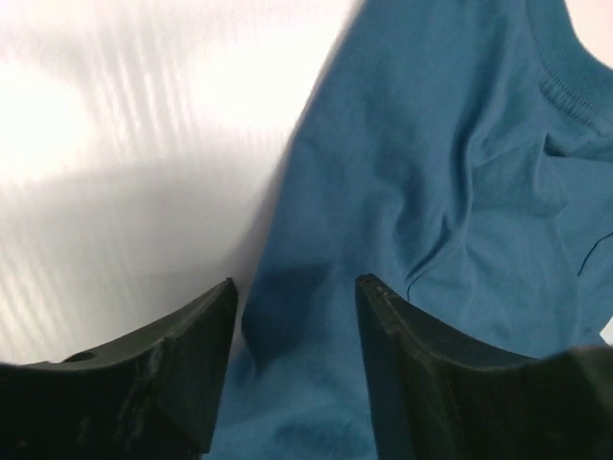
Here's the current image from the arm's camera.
### What's the depth to pixel <39, 96> in inches? Just the number.
4.2

### So how far is pixel <125, 42> from the ribbed collar at <565, 86> in inches? Just the number.
8.2

### Okay, the ribbed collar at <565, 86> versus pixel <125, 42>: which one's closer to the camera?
pixel <125, 42>

### camera-to-pixel <520, 205> minus camera-to-pixel <130, 160> in inches? Just the number.
3.4

### What's the depth of pixel <570, 104> in this frame in inches? Just the number.
7.9

